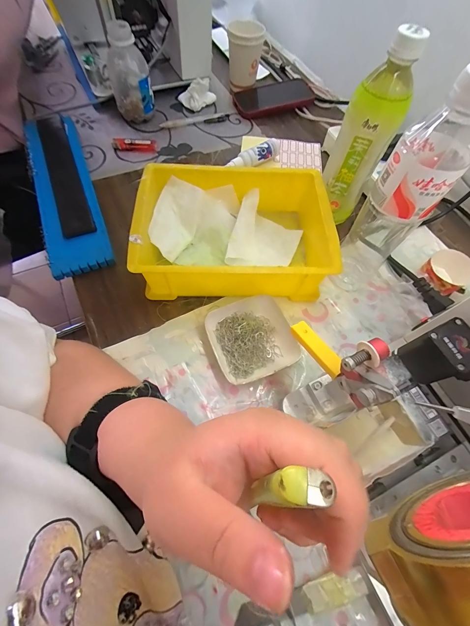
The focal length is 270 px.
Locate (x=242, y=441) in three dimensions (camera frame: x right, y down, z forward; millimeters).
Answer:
(3, 56, 118)

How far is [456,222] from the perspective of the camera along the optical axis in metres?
0.447

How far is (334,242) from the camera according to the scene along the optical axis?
321 mm

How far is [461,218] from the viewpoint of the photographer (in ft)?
1.476

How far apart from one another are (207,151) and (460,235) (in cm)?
45.1

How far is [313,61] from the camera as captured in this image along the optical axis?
3.052 feet

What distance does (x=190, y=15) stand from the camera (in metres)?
0.473

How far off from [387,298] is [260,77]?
1.887ft

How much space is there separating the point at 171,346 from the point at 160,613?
0.733 feet

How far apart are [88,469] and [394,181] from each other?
339 mm

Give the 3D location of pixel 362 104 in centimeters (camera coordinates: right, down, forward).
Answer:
(14.0, -22.8, 30.0)

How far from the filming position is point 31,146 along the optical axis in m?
0.447

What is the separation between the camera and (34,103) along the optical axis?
1.714 feet

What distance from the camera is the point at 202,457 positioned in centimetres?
11.7

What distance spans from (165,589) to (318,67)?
1.328 metres

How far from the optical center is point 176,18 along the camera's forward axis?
1.594 feet

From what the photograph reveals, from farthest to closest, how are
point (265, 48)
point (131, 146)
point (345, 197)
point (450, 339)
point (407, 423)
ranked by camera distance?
point (265, 48)
point (131, 146)
point (345, 197)
point (407, 423)
point (450, 339)

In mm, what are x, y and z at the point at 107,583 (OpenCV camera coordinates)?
(-83, 176, 178)

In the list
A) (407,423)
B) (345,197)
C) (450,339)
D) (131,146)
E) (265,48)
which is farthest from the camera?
(265,48)

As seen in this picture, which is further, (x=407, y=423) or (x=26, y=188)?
(x=26, y=188)

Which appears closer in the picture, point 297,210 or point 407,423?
point 407,423

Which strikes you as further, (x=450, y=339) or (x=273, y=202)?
(x=273, y=202)

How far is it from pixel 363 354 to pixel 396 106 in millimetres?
280
